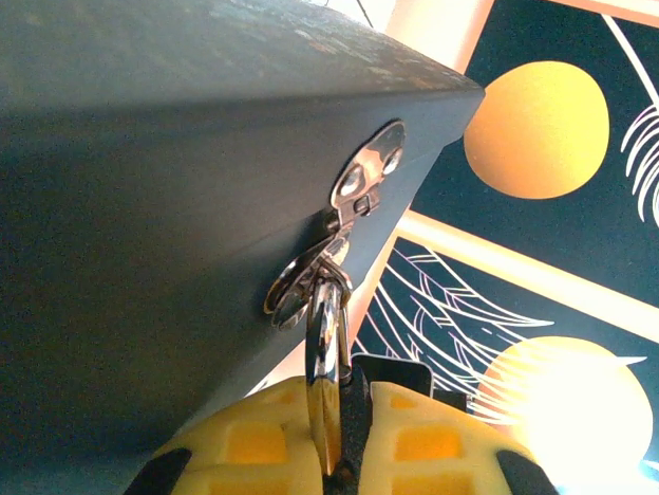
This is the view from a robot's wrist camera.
I want to know how far the surface at column 352, row 188 is from the camera. Measure in millimeters. Format: JSON
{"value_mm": 80}
Looking at this photo, what's the depth of the surface at column 576, row 286? Measure in millimeters. Format: JSON
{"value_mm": 564}
When you look at this photo, can you tell me which of the two, the surface at column 543, row 212 or the surface at column 250, row 405, is positioned farther away from the camera that took it? Format: JSON
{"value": "surface at column 543, row 212"}
Let me know the depth of the surface at column 607, row 90. Measure in millimeters. Format: JSON
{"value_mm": 524}
I'd like the distance from the camera to the surface at column 469, row 13. Measure in millimeters. Format: JSON
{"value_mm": 546}
How far is the surface at column 576, row 286 to the surface at column 607, row 90? Measure in millimeters. Format: JSON
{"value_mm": 253}
